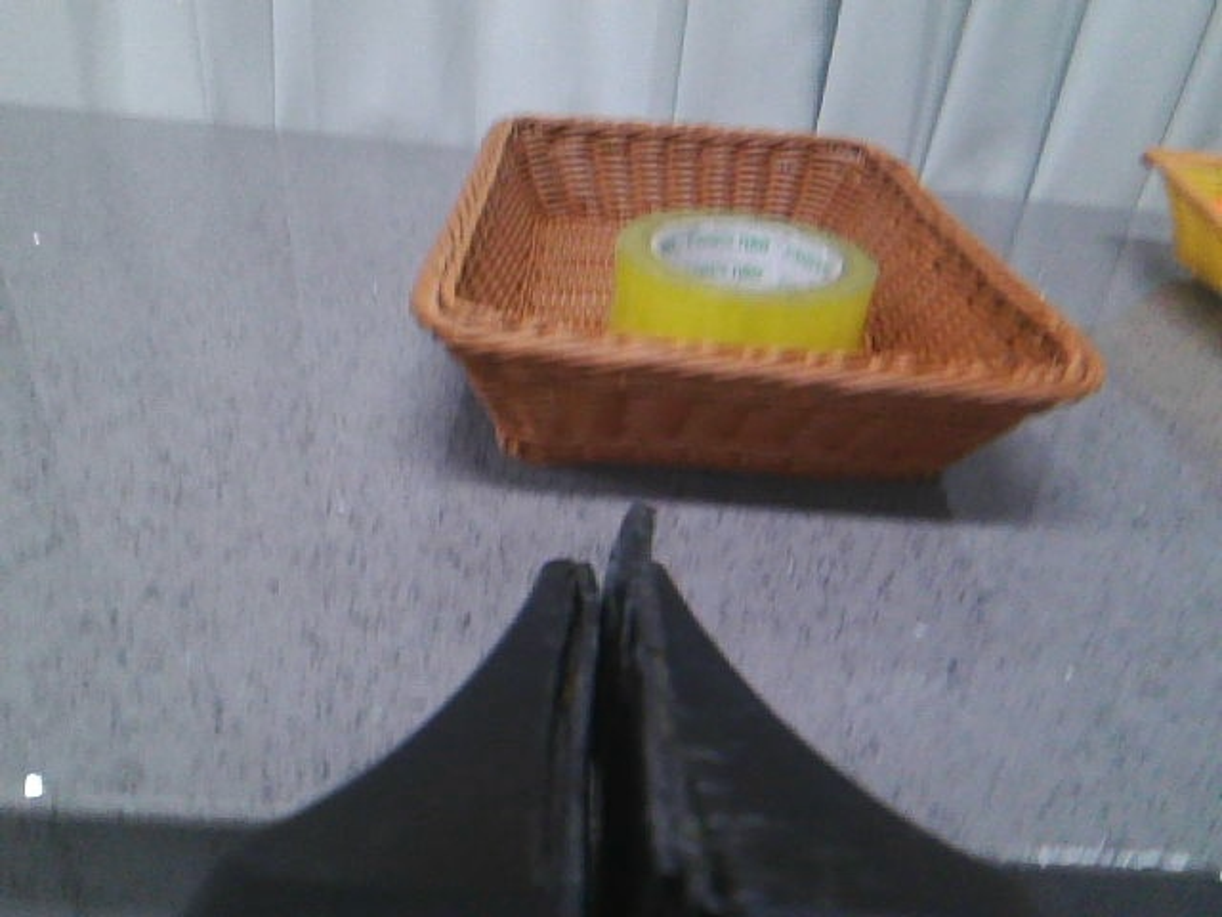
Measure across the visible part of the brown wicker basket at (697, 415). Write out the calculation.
Physical span ≈ 23.9 cm
Edge pixels: (417, 283), (1062, 317)
Span in the image = √((1062 − 417)² + (317 − 283)²) = 646 px
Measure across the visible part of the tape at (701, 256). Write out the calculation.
Physical span ≈ 10.1 cm
Edge pixels: (616, 267), (871, 290)
Span in the image = √((871 − 616)² + (290 − 267)²) = 256 px
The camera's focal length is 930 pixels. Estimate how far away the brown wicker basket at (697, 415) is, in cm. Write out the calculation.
Depth = focal length × physical span ÷ span in the image = 930 × 23.9 ÷ 646 = 34.4 cm
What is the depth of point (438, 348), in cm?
43.1
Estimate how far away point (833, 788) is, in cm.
7.1
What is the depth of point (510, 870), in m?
0.06
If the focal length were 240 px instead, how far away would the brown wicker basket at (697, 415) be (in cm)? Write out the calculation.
Depth = focal length × physical span ÷ span in the image = 240 × 23.9 ÷ 646 = 8.9 cm
